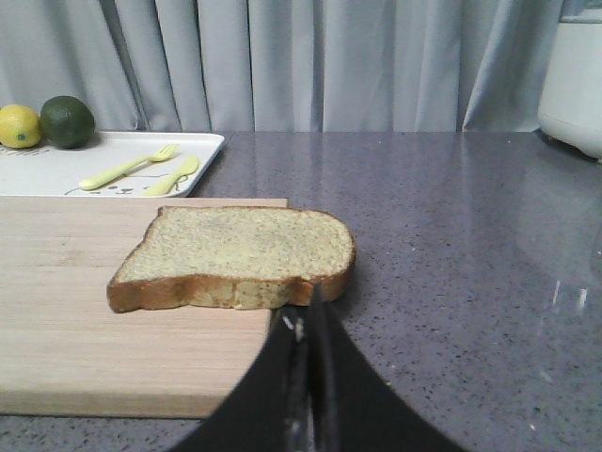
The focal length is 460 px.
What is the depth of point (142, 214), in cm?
39.3
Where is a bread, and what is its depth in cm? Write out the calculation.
Location: (240, 255)
Endpoints: (125, 260), (355, 254)
Size in pixels = sqrt((355 - 125)^2 + (260 - 254)^2) = 230 px
Actual size ≈ 14.3 cm
Depth = focal length * actual size / size in pixels = 460 * 14.3 / 230 = 28.6 cm
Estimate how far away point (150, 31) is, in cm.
70.8
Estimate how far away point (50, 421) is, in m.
0.212
